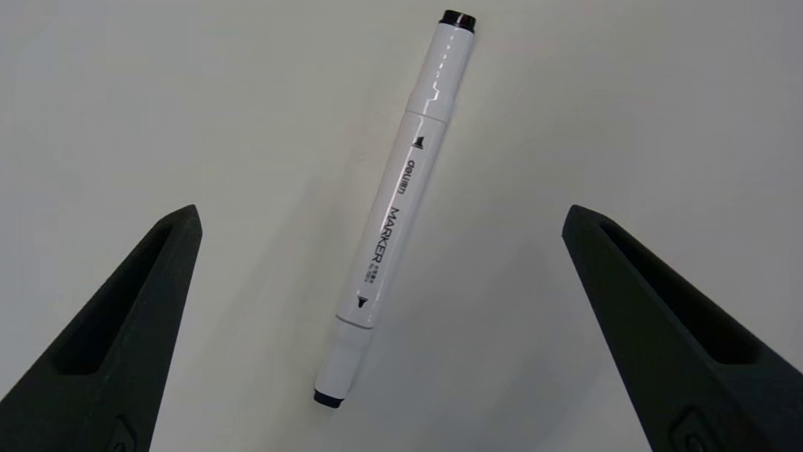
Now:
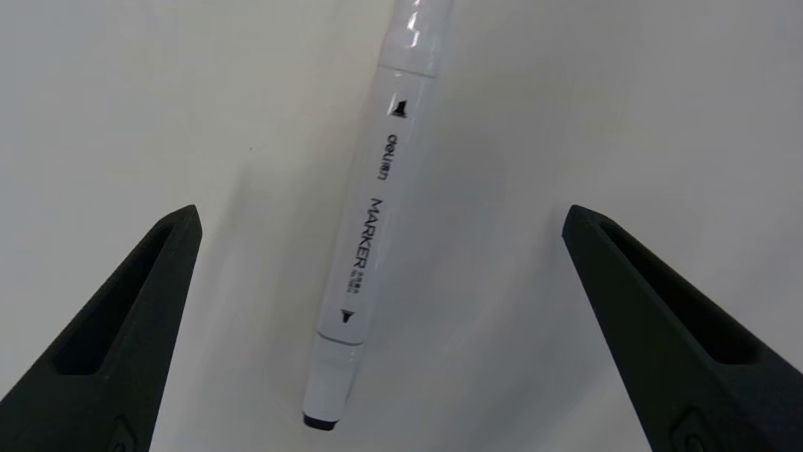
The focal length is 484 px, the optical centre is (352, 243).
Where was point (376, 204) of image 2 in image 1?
[394, 212]
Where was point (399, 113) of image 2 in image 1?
[417, 145]
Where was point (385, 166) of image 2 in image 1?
[404, 184]
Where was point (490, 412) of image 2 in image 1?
[472, 407]
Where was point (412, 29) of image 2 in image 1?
[434, 88]
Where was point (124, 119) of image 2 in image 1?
[208, 134]
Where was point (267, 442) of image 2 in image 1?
[277, 420]
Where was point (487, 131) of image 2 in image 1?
[483, 168]
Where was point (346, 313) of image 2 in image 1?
[362, 299]
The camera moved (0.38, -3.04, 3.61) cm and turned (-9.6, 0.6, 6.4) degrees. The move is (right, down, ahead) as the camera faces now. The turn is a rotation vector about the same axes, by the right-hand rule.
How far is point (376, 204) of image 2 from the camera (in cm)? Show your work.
In image 1: (394, 212)
Lens distortion: small
With the camera's turn undone = (394, 212) rotated by (9.6, -0.6, -6.4) degrees = (382, 125)
Disparity in y = 125 − 204 = -79 px
Pixels from centre = 125 − 243 = -118 px
Depth = (focal length × move down − pixels from centre × move ahead) ÷ disparity = (484 × (-3.04) − (-118) × 3.61) ÷ (-79) = (-1471.36 − (-425.98)) ÷ (-79) = -1045.38 ÷ (-79) = 13.2 cm
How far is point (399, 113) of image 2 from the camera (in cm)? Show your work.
In image 1: (417, 145)
Lens distortion: small
With the camera's turn undone = (417, 145) rotated by (9.6, -0.6, -6.4) degrees = (398, 50)
Disparity in y = 50 − 113 = -63 px
Pixels from centre = 50 − 243 = -193 px
Depth = (focal length × move down − pixels from centre × move ahead) ÷ disparity = (484 × (-3.04) − (-193) × 3.61) ÷ (-63) = (-1471.36 − (-696.73)) ÷ (-63) = -774.63 ÷ (-63) = 12.3 cm
